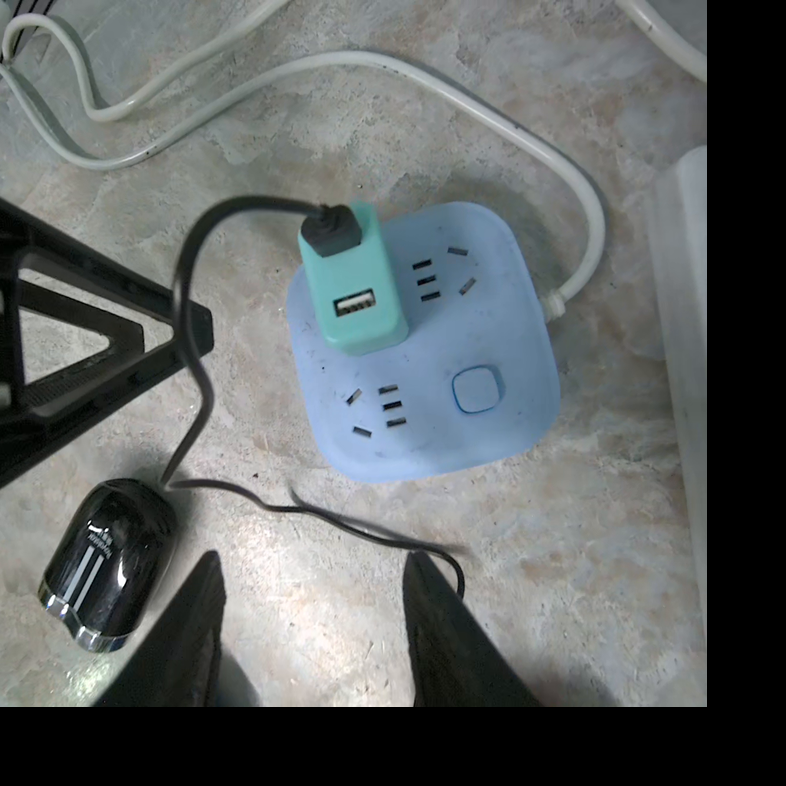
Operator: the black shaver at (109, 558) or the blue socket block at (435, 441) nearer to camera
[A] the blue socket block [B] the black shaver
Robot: [A]
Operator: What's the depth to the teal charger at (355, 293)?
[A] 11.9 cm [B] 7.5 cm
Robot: [A]
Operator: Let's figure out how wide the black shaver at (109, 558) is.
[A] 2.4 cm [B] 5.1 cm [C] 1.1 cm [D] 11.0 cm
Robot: [B]
